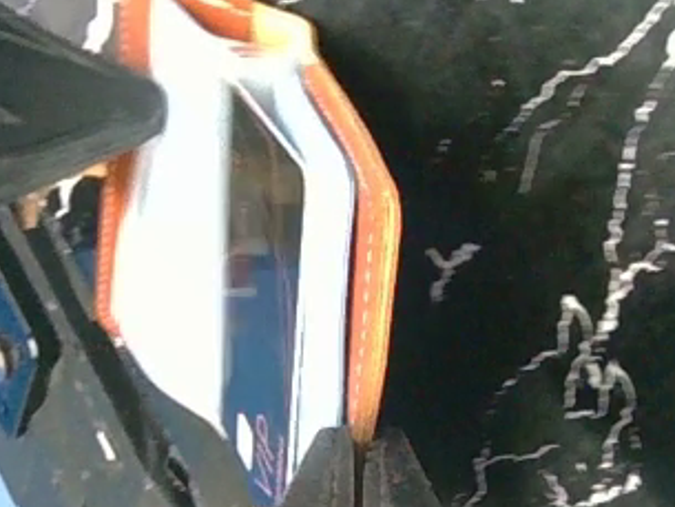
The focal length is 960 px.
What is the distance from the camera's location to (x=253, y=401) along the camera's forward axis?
0.658 ft

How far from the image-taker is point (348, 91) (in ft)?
0.624

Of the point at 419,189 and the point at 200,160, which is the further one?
the point at 200,160

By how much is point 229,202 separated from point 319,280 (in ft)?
0.148

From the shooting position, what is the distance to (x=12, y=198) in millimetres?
219

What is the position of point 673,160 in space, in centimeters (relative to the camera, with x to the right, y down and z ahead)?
(4.8, -1.3, 13.8)

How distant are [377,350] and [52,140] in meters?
0.102

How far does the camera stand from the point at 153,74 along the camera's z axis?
23.3 cm

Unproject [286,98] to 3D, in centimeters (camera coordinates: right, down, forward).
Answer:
(-0.9, -2.8, 17.6)

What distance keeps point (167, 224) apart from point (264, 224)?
2.08 inches

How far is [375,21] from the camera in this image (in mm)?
180

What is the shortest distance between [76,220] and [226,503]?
4.01 inches

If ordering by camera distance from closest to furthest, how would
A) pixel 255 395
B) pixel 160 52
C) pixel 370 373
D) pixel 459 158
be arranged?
pixel 370 373 → pixel 459 158 → pixel 255 395 → pixel 160 52

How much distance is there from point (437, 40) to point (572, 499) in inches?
3.29

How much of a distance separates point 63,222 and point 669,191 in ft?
0.714

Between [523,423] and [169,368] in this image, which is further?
[169,368]

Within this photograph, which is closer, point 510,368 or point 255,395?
point 510,368

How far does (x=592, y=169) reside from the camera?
0.149 m

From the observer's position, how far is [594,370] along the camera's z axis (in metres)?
0.155

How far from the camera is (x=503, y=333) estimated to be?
0.557ft

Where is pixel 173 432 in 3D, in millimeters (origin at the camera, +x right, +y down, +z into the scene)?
(-51, 56, 297)

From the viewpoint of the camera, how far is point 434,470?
0.630 feet

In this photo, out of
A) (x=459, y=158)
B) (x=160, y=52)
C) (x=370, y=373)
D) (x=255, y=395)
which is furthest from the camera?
(x=160, y=52)
